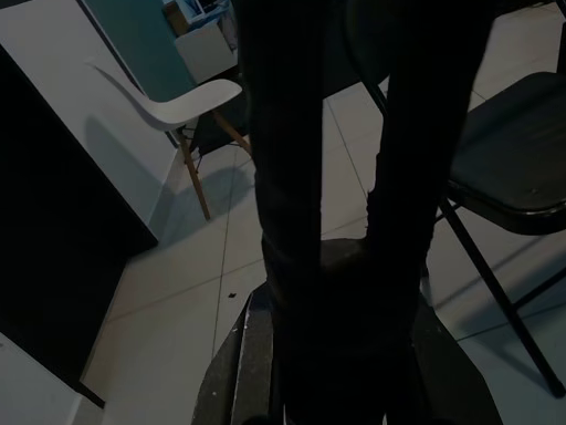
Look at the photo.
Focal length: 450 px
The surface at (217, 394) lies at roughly 7.1 centimeters from the camera.
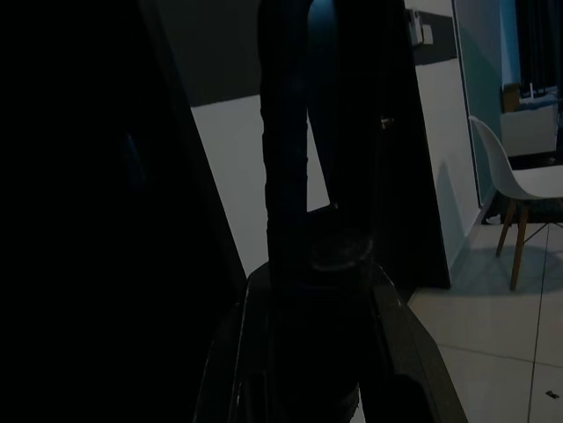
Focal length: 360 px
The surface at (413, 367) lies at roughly 6.3 centimeters from the camera.
